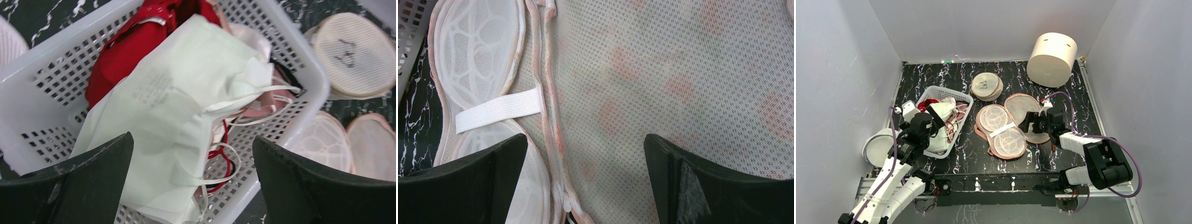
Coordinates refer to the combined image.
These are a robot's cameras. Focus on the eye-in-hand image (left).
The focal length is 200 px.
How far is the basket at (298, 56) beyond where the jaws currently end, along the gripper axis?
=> Around 6.8 inches to go.
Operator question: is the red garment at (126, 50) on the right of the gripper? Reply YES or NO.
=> NO
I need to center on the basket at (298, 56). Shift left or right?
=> I'm going with right.
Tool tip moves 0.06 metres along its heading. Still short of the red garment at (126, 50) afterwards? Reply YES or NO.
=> YES
